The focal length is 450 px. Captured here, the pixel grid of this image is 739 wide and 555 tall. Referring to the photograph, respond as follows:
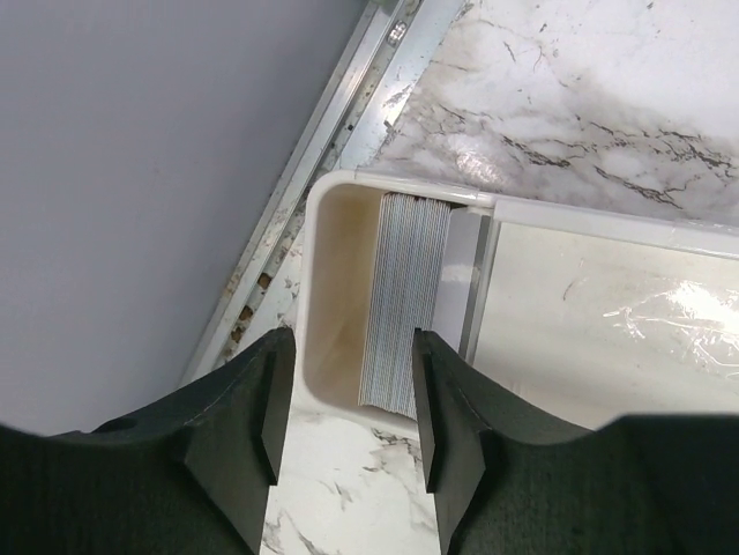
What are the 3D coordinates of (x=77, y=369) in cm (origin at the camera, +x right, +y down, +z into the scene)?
(-14.8, 4.3, 22.5)

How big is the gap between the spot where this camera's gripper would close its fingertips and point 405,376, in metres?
0.041

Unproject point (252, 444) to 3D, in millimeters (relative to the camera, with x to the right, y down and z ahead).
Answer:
(-26, 35, 98)

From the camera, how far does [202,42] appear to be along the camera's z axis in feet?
0.555

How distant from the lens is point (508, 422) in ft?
0.242

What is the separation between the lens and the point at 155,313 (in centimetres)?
25.4

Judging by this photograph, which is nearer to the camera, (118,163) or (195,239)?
(118,163)

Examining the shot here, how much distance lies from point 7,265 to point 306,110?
0.527 ft

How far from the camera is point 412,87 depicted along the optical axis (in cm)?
22.7

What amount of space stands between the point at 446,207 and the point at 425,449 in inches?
3.25

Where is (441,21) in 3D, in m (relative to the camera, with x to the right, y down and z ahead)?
(0.032, -0.123, 0.212)

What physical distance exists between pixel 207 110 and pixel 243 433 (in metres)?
0.153

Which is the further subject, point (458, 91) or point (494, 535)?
point (458, 91)

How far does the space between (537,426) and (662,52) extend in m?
0.179

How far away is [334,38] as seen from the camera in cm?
23.4

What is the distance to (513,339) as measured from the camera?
21.2 cm

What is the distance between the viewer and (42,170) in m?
0.144

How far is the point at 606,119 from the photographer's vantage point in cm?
18.8

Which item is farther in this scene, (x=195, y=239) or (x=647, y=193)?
(x=195, y=239)

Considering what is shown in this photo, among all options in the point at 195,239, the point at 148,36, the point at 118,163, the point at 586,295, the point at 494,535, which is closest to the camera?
the point at 494,535

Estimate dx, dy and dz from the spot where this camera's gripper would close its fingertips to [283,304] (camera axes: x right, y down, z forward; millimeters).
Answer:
(-48, -6, 128)

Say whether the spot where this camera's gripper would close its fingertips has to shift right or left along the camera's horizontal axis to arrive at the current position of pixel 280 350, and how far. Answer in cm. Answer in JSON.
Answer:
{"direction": "left", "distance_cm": 1.9}

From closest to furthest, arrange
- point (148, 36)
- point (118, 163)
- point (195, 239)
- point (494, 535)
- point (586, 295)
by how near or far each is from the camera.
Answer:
point (494, 535) → point (148, 36) → point (118, 163) → point (586, 295) → point (195, 239)

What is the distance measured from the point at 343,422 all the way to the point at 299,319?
3.92 inches

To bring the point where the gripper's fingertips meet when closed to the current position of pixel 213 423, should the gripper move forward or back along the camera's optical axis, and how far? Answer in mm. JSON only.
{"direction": "back", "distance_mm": 74}

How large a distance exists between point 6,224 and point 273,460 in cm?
11.7

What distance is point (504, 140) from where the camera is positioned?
0.202 metres
